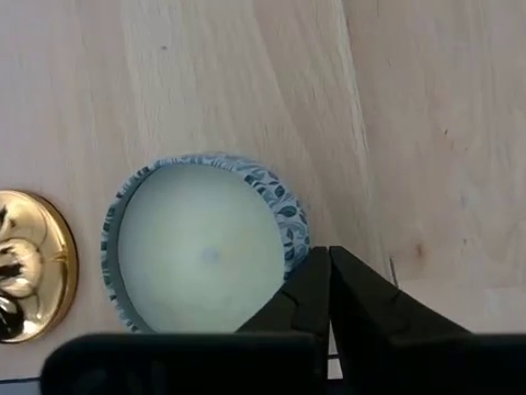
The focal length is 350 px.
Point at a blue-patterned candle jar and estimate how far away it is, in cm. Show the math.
Location: (206, 243)
Edge pixels: (102, 243), (309, 243)
Apparent size = 309 - 102 = 207 px
Real size ~ 6.6 cm
Depth = focal length * real size / apparent size = 350 * 6.6 / 207 = 11.2 cm
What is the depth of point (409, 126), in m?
0.259
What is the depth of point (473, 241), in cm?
25.0
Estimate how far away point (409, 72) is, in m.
0.259
